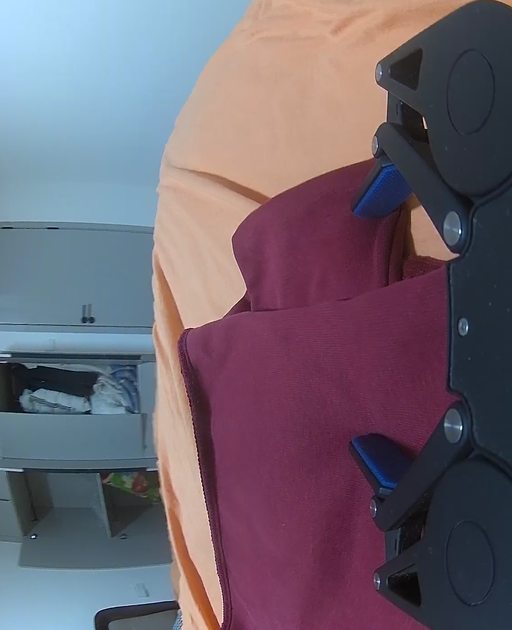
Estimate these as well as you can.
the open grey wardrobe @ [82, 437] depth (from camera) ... 2237mm
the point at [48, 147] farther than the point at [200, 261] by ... 1332mm
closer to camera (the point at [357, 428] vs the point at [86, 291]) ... the point at [357, 428]
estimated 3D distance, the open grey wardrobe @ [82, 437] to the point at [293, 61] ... 2691mm
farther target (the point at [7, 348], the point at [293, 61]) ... the point at [7, 348]
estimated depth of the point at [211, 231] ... 383mm
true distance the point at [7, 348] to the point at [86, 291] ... 795mm
